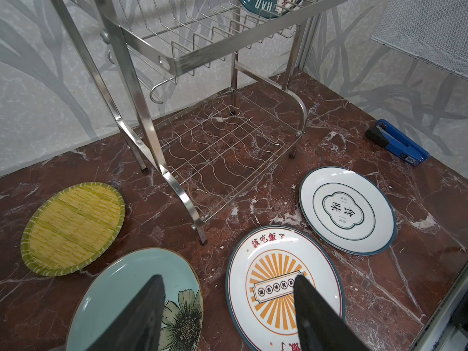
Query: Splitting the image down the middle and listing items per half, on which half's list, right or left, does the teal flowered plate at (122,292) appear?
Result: left
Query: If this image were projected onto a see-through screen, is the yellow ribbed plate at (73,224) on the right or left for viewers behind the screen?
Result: right
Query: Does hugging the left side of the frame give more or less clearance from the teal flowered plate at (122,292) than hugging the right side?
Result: less
